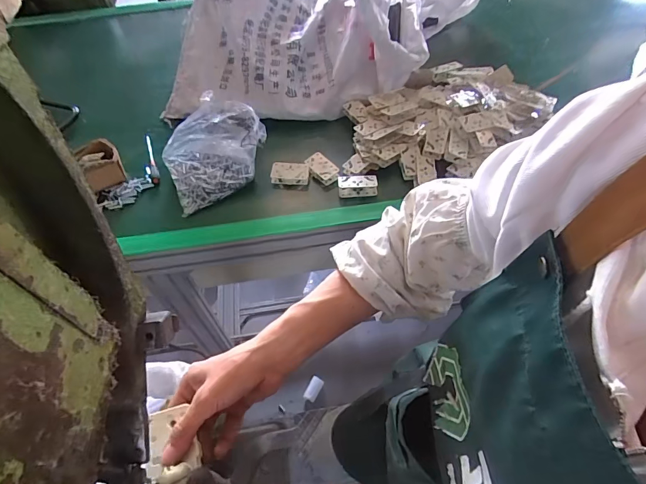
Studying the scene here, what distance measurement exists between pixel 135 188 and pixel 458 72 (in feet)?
2.703

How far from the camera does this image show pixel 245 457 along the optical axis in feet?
3.750

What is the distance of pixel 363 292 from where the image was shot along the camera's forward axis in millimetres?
402

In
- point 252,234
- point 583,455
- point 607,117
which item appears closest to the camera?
point 583,455

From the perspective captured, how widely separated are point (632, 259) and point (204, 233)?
0.681 m

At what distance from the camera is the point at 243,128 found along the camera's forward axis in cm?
82.4

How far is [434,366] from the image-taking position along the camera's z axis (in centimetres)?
37.2

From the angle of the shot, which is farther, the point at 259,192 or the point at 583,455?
the point at 259,192

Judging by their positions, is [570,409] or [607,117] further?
[607,117]

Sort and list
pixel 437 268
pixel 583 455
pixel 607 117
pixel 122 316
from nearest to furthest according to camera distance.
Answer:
1. pixel 583 455
2. pixel 607 117
3. pixel 122 316
4. pixel 437 268

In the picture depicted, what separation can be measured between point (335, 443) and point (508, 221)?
56.4cm

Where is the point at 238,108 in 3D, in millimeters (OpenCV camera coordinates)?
(-180, -284, 826)

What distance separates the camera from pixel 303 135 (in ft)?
3.068

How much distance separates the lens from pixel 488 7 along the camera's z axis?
4.089 feet

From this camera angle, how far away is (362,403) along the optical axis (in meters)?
0.644

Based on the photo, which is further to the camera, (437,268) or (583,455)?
(437,268)

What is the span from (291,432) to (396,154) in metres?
0.840

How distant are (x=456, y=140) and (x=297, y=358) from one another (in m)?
0.633

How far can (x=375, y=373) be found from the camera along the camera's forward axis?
133.4 centimetres

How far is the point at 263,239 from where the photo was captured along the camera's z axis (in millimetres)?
756

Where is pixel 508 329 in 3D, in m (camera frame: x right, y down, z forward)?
(0.121, 0.057, 0.253)

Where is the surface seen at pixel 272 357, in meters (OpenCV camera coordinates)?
(-0.047, 0.108, 0.361)

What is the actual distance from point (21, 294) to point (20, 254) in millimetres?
15
